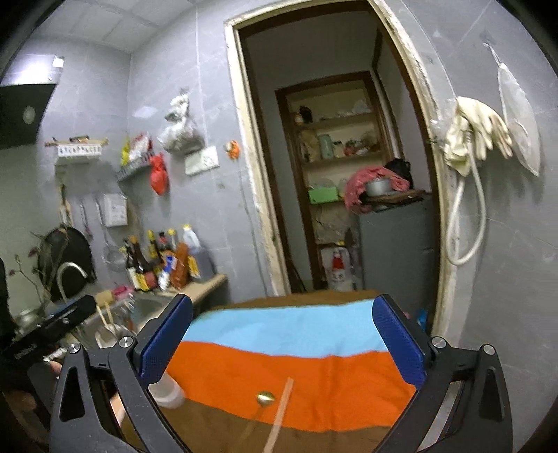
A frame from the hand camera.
The real-world distance between the surface at column 306, row 62 and the surface at column 203, row 342 is approximately 7.6 ft.
From the look of it, the surface at column 344, row 198 is 6.0 ft from the camera.
In camera coordinates, the surface at column 321, row 97 has a depth of 5.9 ft.
Straight-line distance, the surface at column 314, row 189 to the surface at column 321, row 97: 3.3 ft.
Looking through the camera, the surface at column 344, row 286 is about 5.6 ft away.
The distance of the surface at column 309, row 90 from the surface at column 344, row 286 is about 6.1 ft.
Of the surface at column 314, row 189 and the surface at column 203, row 342, the one sitting further away is the surface at column 314, row 189.
